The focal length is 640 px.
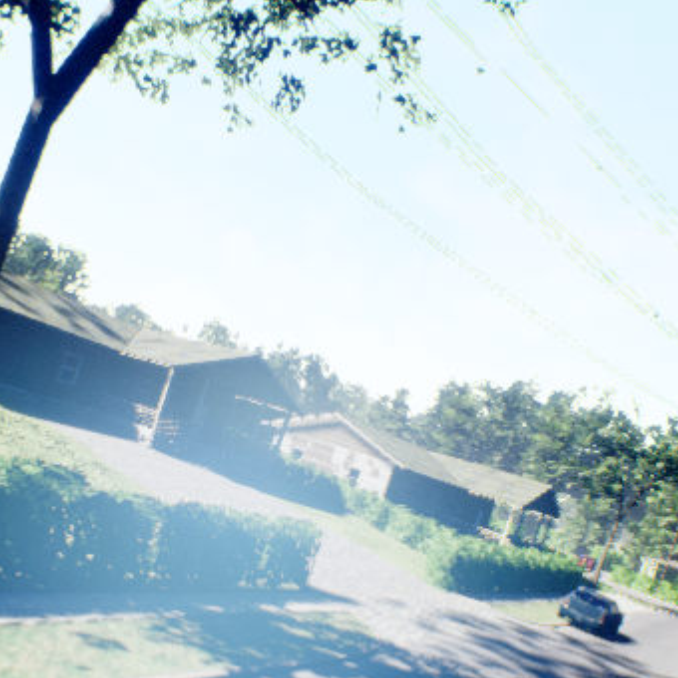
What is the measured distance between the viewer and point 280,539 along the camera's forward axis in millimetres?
17013

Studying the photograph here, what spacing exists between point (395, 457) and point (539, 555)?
10375 mm

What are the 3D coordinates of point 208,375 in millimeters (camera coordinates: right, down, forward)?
(-7051, 2170, 33495)

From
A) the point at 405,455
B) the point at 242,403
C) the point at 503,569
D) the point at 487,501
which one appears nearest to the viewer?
the point at 503,569

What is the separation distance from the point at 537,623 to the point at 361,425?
22595 millimetres

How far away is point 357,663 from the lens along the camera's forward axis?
1244 cm

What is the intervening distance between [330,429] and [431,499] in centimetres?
1123

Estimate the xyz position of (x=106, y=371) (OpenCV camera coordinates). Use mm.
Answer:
(-12854, 1973, 34028)

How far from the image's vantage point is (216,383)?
3563 cm

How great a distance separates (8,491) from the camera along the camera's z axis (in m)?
9.67

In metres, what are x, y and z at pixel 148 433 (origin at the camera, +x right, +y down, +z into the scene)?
(-9.75, 4.95, 31.23)

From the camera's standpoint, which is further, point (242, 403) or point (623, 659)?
point (242, 403)

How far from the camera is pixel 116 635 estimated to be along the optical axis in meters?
9.29

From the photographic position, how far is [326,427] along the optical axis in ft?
148

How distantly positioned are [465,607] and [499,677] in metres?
8.13

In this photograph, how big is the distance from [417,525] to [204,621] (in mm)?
26514

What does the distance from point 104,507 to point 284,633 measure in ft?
14.9

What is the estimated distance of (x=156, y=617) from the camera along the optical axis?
10751 millimetres

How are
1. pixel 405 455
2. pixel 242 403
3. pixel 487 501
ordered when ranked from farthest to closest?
pixel 487 501 > pixel 242 403 > pixel 405 455

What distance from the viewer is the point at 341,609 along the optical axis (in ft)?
52.7

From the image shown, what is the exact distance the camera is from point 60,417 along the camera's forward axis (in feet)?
96.0

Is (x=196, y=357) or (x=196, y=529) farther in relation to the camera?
(x=196, y=357)

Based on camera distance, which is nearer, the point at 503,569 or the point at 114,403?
the point at 503,569
